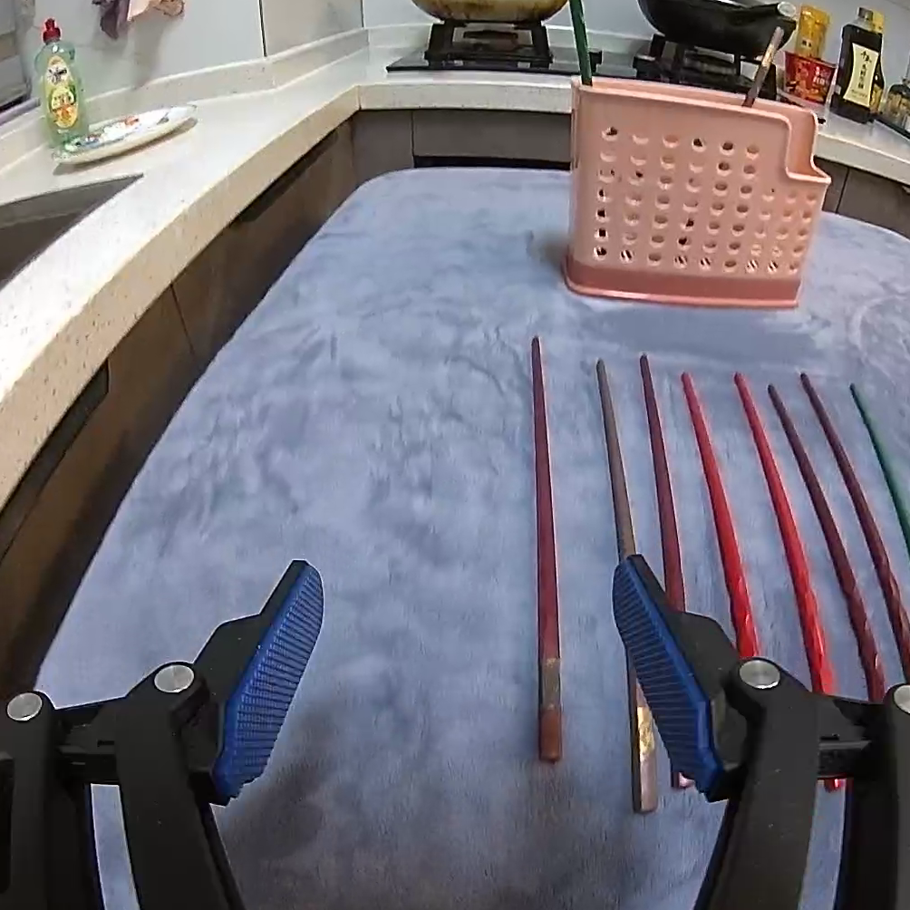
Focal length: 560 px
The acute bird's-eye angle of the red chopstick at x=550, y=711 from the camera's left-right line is 86°.
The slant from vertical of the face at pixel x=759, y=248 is 0°.
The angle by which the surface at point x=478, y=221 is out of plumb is 90°.
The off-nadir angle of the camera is 42°.
